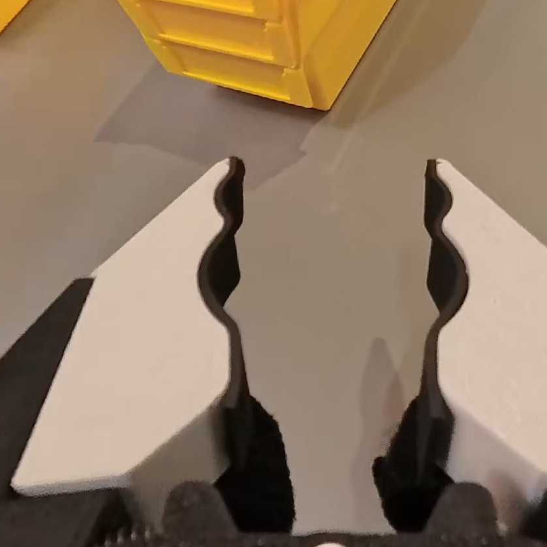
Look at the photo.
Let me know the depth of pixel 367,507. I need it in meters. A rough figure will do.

0.20 meters from the camera.

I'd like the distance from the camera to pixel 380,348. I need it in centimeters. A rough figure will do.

Roughly 22 centimeters from the viewpoint.

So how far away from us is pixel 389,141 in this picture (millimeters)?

It's about 257 millimeters away.

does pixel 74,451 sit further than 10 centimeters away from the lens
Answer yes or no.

no

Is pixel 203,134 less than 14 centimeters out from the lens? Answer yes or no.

no

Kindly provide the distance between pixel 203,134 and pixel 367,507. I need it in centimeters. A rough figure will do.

Best guess: 21 centimeters.

